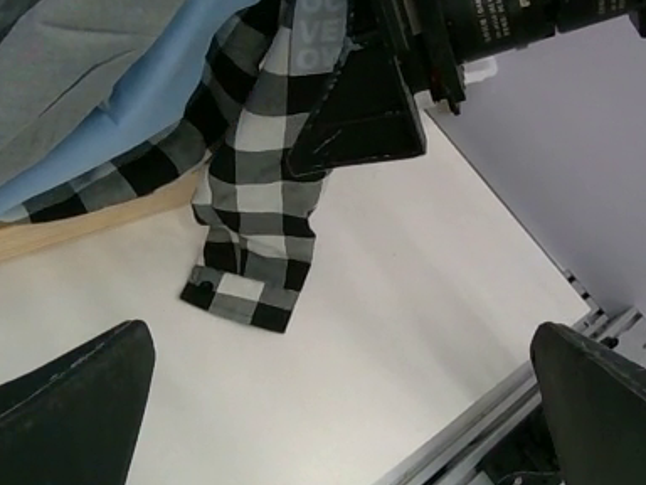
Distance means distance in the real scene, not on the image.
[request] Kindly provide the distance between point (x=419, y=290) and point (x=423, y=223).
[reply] 4.3 inches.
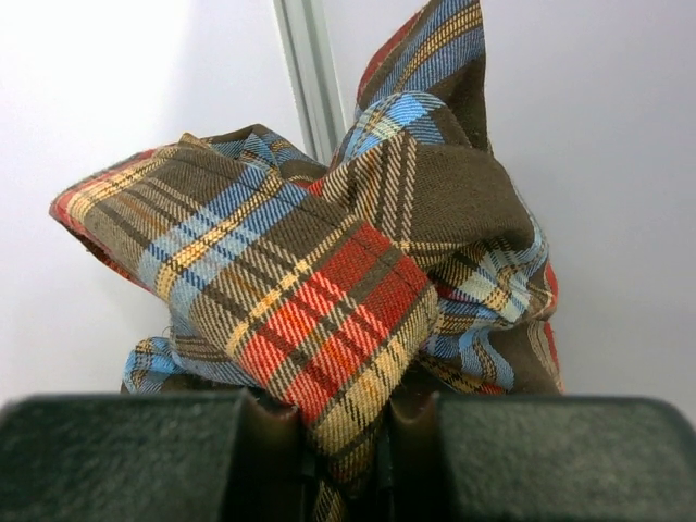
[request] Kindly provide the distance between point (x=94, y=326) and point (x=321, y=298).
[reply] 13.2 inches.
